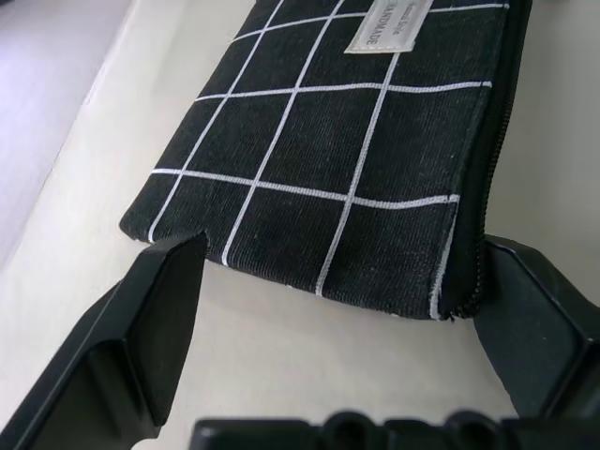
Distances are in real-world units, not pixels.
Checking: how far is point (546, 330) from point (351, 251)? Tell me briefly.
Best guess: 1.8 in.
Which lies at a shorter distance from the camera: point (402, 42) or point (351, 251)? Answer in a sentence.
Point (351, 251) sits closer.
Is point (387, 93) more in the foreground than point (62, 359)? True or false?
False
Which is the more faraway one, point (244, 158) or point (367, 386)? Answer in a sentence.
Point (244, 158) is the more distant one.
